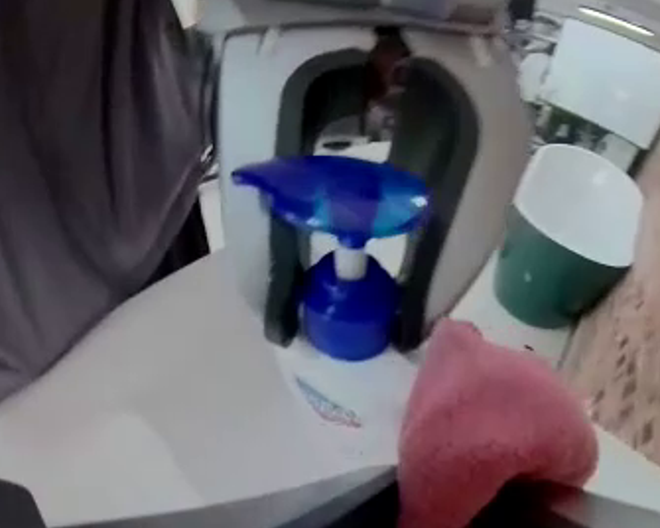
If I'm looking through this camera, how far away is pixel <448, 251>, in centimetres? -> 7.9 centimetres or so.
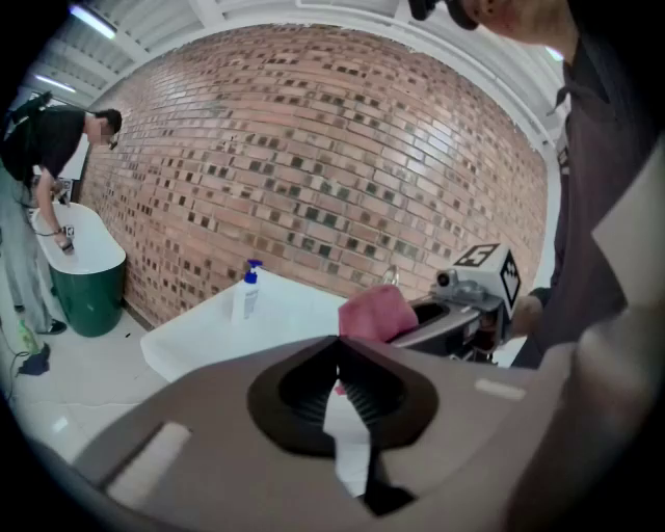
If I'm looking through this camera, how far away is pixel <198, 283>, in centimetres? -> 64.1 centimetres or so.
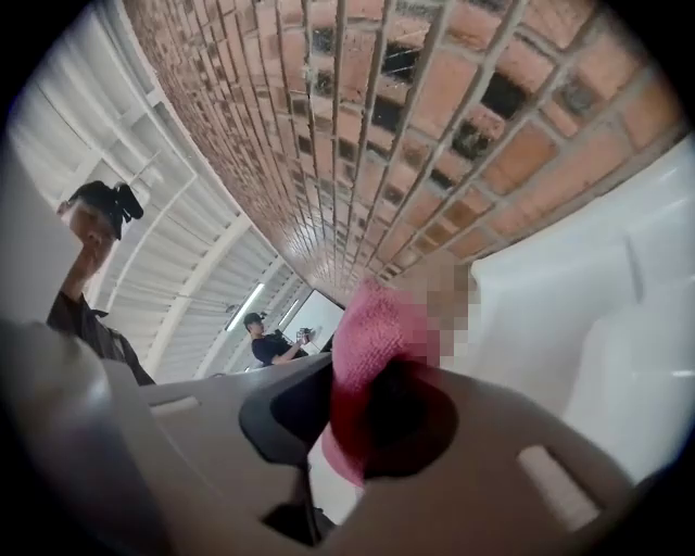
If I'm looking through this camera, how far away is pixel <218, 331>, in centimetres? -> 301.7 centimetres or so.
